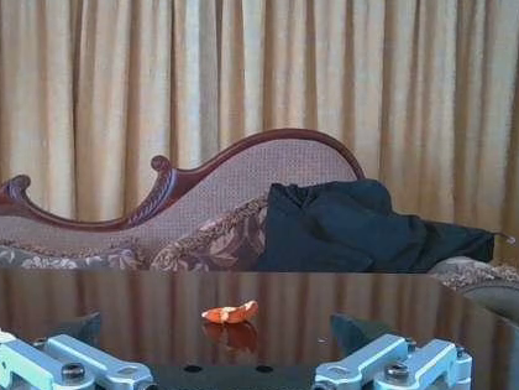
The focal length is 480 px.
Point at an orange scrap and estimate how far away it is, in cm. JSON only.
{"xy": [230, 312], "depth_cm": 50.2}
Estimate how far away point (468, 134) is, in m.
2.367
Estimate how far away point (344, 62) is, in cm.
231.1
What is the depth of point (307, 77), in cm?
234.8
